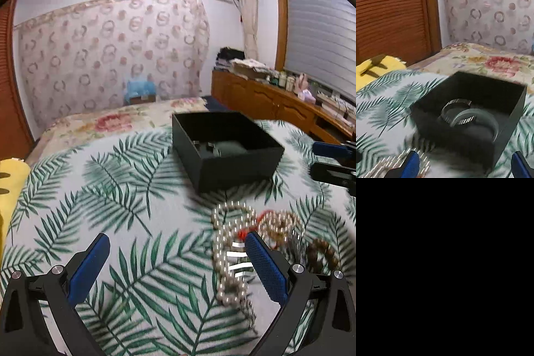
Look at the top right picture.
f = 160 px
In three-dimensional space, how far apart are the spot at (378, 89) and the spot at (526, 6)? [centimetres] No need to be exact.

around 192 cm

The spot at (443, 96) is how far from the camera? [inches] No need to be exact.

around 11 in

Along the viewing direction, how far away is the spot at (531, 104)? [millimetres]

around 269 mm

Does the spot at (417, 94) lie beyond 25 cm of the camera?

yes

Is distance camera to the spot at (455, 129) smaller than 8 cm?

no

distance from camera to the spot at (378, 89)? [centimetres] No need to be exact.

around 42 cm

